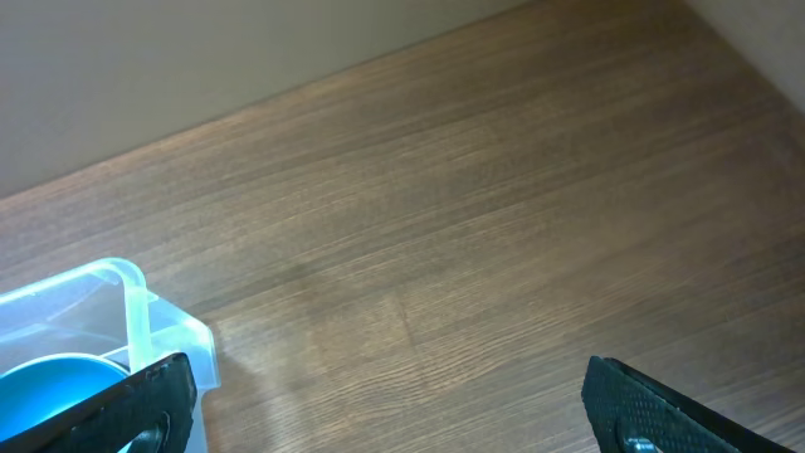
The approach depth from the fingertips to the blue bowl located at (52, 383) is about 175 mm.
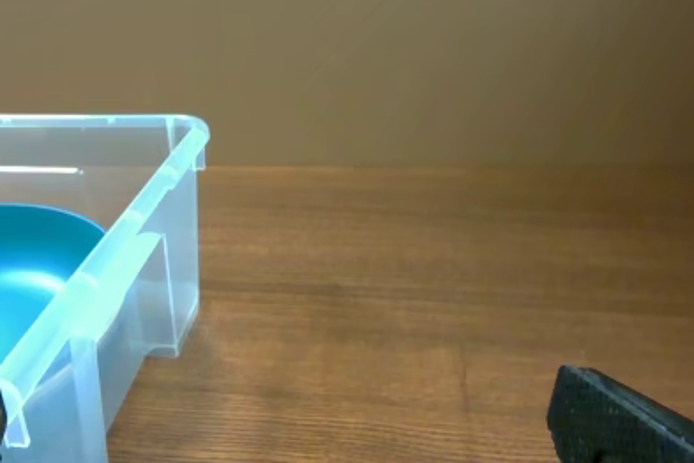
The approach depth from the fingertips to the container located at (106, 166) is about 297 mm.
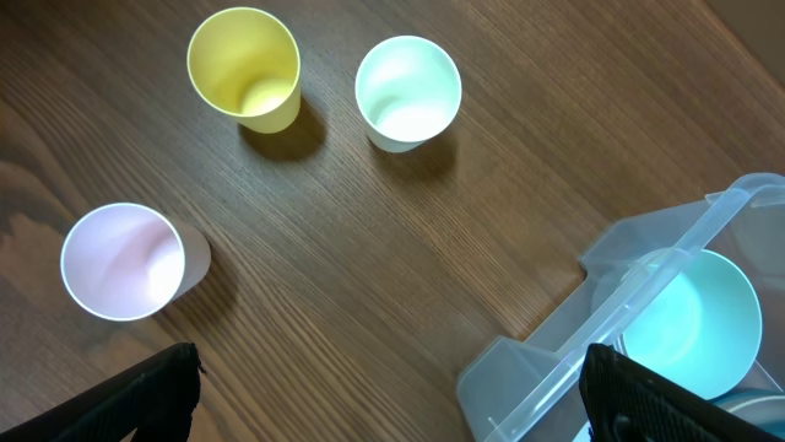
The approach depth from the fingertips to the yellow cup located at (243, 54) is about 275 mm.
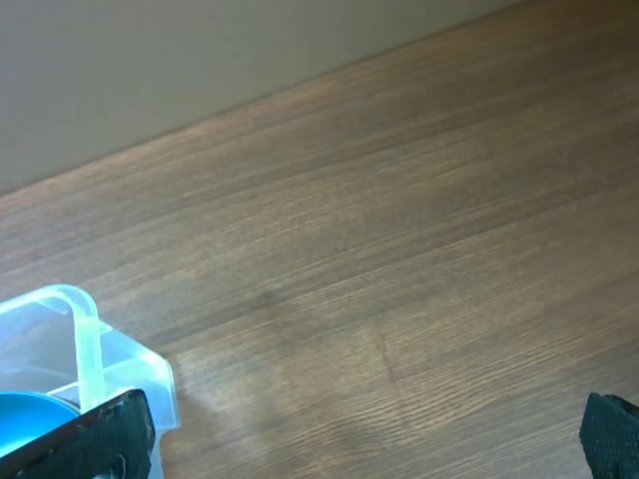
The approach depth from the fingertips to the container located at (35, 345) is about 184 mm.
